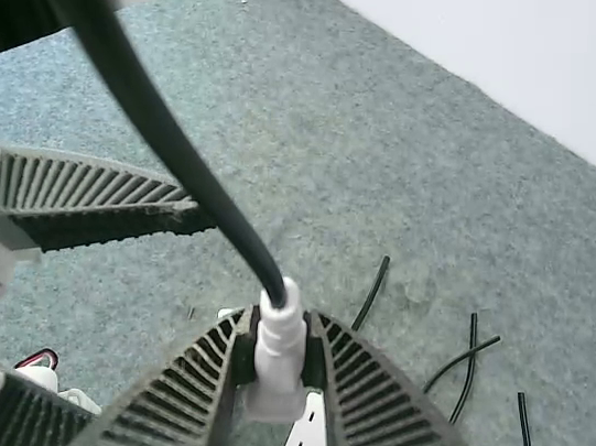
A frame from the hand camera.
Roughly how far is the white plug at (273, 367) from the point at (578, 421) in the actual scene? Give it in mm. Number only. 328
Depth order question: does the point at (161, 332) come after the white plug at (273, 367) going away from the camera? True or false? True.
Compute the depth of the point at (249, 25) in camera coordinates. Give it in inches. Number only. 24.6
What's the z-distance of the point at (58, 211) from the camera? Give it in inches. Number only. 5.6
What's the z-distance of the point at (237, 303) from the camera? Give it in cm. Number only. 40.1
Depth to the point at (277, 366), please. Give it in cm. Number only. 11.2
